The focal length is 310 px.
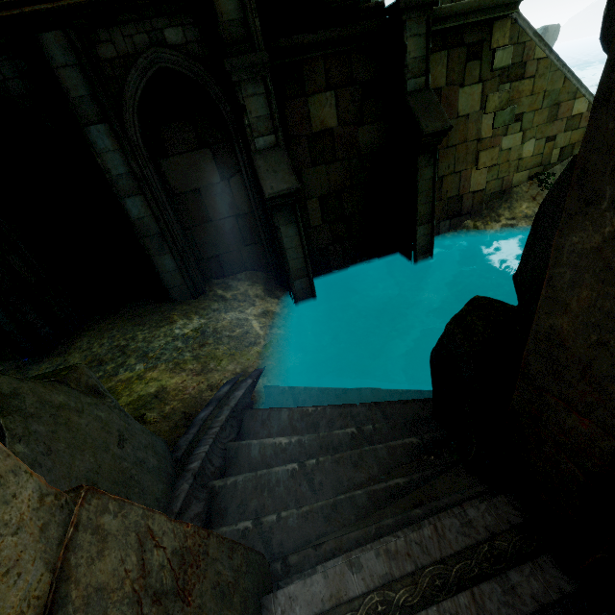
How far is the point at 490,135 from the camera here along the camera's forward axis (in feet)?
26.5

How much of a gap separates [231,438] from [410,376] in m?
3.46

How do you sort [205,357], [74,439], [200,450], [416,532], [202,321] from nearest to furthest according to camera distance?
[416,532] < [74,439] < [200,450] < [205,357] < [202,321]

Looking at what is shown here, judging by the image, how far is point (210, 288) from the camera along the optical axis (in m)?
7.81

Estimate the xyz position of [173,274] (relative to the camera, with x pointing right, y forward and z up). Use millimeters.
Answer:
(-3091, 7090, 764)

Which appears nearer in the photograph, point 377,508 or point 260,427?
point 377,508

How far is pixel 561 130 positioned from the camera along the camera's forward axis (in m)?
8.54

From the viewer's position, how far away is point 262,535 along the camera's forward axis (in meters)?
2.60

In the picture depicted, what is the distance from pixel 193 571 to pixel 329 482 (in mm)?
1905

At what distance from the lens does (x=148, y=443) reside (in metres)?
3.15

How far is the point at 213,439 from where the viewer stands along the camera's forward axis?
389 cm

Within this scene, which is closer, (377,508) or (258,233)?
(377,508)

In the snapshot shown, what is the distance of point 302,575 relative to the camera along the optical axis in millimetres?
1963

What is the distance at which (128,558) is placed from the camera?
127 centimetres

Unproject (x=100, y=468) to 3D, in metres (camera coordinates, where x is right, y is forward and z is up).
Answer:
(-1.64, 2.44, -1.27)

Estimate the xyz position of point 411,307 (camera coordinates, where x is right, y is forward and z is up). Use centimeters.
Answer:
(253, 747, -1)

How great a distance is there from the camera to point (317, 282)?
8.62m

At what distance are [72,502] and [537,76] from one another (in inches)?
444

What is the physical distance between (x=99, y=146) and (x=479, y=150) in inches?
348

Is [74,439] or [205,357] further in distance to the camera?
[205,357]

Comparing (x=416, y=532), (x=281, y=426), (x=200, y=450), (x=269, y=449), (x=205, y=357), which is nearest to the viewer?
(x=416, y=532)

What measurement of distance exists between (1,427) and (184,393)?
3.31 meters

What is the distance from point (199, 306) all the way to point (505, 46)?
363 inches
